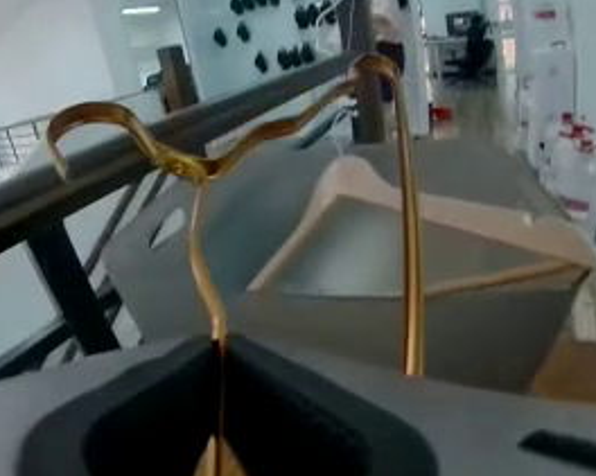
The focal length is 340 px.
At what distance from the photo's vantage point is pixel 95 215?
6.128ft

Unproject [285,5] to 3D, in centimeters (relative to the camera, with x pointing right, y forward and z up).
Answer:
(-2.6, 319.0, 250.3)

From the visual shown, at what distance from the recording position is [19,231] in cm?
33.2

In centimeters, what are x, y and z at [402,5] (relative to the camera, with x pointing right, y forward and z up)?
(110.6, 279.8, 212.0)

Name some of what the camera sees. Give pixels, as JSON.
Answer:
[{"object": "gold wire hanger", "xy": [407, 253]}]

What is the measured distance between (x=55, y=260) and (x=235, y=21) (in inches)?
160.05

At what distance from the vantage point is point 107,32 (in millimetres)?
2468

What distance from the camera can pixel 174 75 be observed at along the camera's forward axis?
206.4 centimetres

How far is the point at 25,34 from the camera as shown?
2.76m

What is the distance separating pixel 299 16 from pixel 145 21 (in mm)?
1810

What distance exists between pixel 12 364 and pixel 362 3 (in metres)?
1.84

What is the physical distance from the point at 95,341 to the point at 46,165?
0.927ft

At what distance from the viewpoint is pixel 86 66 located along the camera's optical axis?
2.60m

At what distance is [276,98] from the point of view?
2.701 ft

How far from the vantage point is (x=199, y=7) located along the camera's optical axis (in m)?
3.44
